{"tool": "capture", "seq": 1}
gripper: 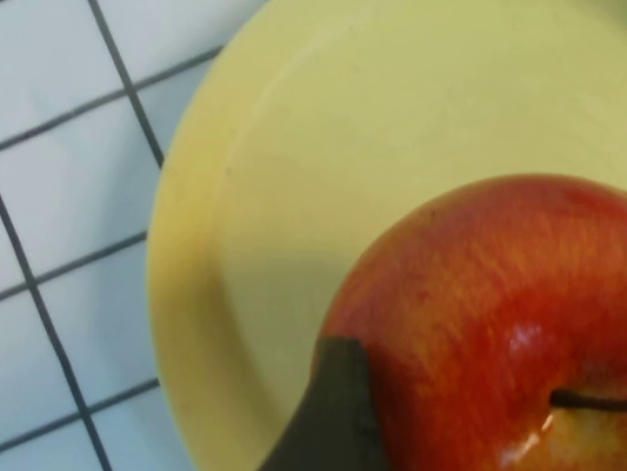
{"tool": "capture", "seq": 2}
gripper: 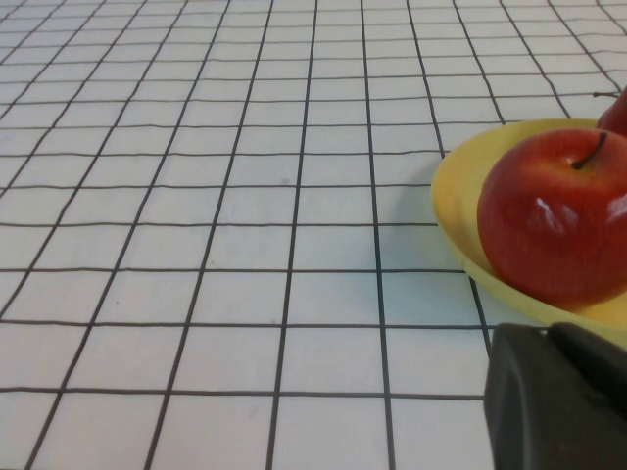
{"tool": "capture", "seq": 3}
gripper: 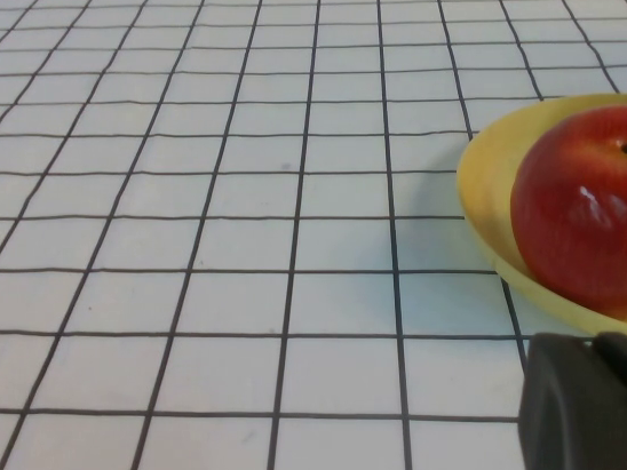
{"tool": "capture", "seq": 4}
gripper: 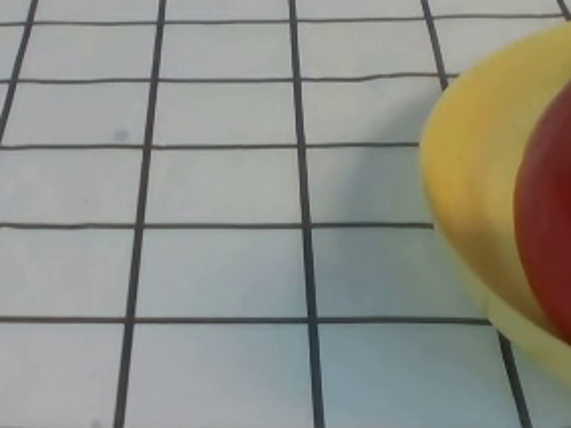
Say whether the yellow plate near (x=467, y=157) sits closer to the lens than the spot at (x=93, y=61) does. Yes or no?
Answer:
Yes.
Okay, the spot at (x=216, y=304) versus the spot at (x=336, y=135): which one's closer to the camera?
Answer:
The spot at (x=216, y=304).
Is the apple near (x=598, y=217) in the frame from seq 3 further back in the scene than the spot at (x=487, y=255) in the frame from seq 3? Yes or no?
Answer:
No.
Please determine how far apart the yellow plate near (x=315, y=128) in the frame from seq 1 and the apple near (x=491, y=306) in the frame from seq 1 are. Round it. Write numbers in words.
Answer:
Twelve centimetres.
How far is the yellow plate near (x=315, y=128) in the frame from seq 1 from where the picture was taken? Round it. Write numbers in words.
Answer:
Twenty centimetres.
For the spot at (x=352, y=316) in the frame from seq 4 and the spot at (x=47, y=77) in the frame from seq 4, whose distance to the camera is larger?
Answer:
The spot at (x=47, y=77) in the frame from seq 4.
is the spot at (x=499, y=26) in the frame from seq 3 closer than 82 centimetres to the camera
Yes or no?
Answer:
Yes.
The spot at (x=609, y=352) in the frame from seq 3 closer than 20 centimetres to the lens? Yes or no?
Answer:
Yes.
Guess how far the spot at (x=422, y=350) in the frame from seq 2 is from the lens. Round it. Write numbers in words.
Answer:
Twenty-eight centimetres.
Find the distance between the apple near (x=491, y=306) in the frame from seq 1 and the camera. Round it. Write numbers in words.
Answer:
Ten centimetres.
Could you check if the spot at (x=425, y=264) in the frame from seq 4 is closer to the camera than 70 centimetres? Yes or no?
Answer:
Yes.
